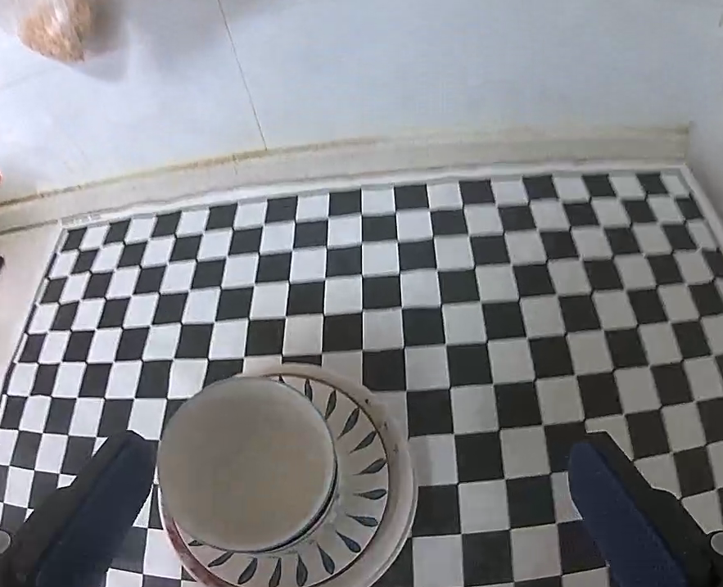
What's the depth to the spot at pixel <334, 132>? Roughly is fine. The camera is 538 mm from the spot at pixel <334, 132>.
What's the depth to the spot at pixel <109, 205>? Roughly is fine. The camera is 604 mm from the spot at pixel <109, 205>.
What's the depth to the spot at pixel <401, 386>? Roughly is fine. The camera is 414 mm from the spot at pixel <401, 386>.
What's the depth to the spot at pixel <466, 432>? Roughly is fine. The camera is 382 mm from the spot at pixel <466, 432>.
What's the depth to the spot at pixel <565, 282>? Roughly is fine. The camera is 451 mm from the spot at pixel <565, 282>.
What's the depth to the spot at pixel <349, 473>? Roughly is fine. The camera is 354 mm from the spot at pixel <349, 473>.
